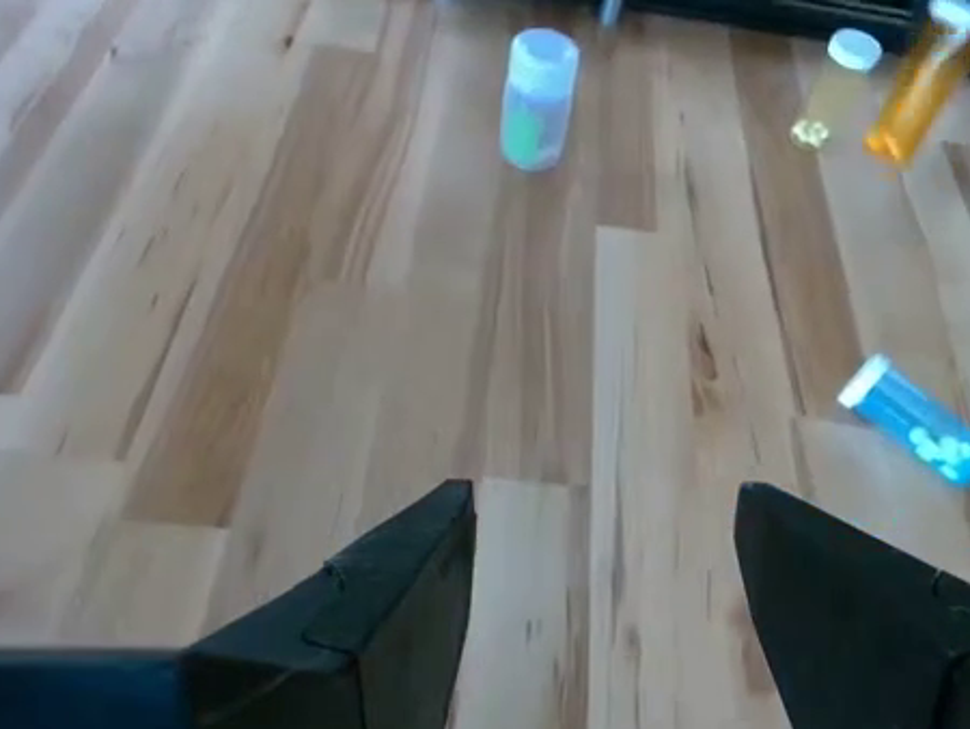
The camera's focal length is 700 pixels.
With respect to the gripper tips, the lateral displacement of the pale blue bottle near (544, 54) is 1.7 cm to the left.
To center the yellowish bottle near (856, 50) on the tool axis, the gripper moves 14.4 cm to the right and 10.0 cm up.
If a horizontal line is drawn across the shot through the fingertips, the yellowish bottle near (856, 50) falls above it.
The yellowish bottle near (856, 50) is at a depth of 35.7 cm.
